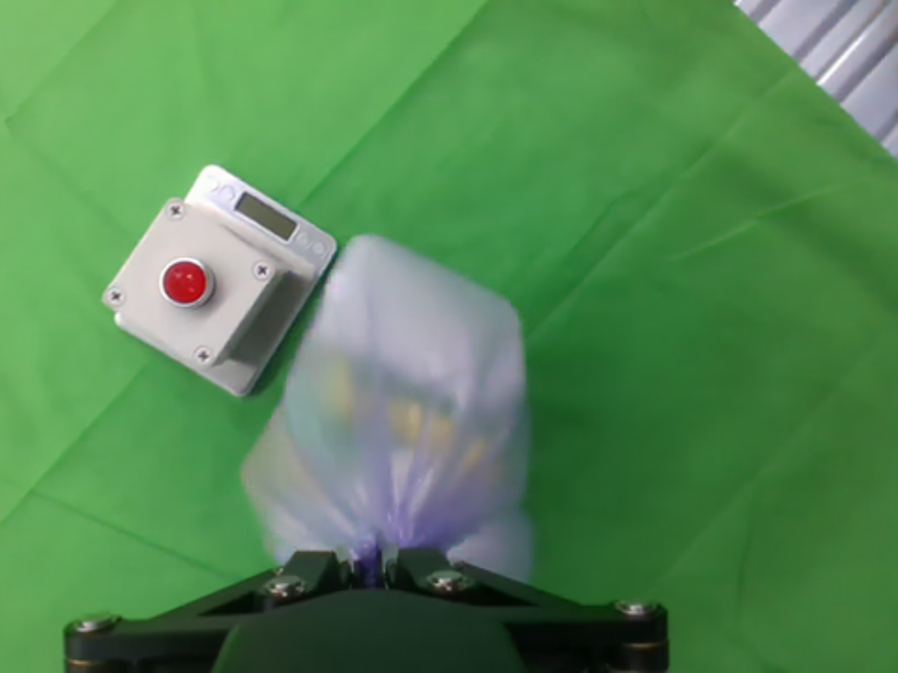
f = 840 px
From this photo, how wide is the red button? The real width of the red button is roughly 27 millimetres.
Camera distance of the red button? The depth of the red button is 470 millimetres.
